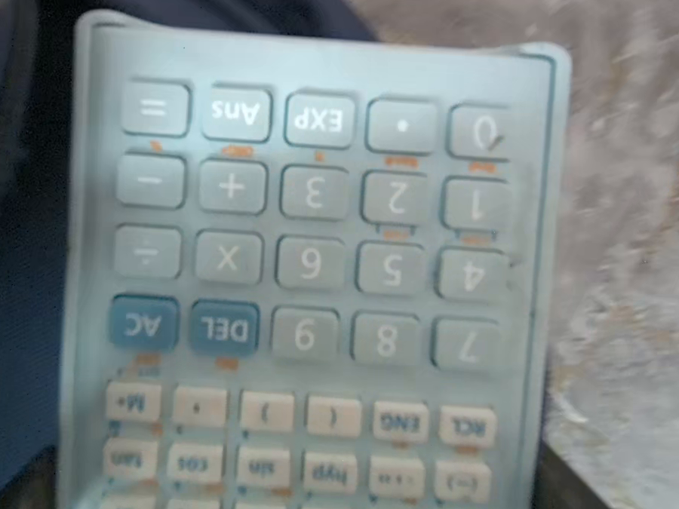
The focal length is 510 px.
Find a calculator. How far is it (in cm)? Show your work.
Location: (387, 463)
Endpoints: (64, 326), (545, 348)
Apparent size = √((545 − 64)² + (348 − 326)²) = 482 px
Actual size ≈ 7.7 cm
Distance from the camera = focal length × actual size ÷ apparent size = 510 × 7.7 ÷ 482 = 8.1 cm
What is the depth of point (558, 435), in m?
0.168
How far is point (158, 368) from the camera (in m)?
0.081
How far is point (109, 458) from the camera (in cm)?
8.1
